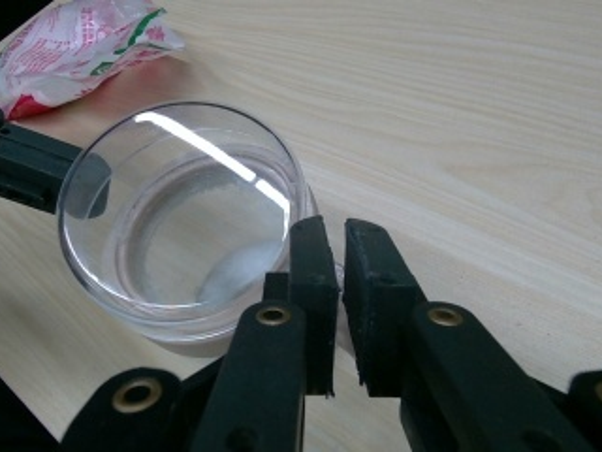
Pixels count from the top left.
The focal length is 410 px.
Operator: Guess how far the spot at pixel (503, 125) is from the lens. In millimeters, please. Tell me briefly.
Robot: About 257 mm from the camera.
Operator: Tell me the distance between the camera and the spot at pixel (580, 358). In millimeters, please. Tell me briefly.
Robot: About 183 mm.
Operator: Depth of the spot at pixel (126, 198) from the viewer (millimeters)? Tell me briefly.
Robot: Estimated at 148 mm.
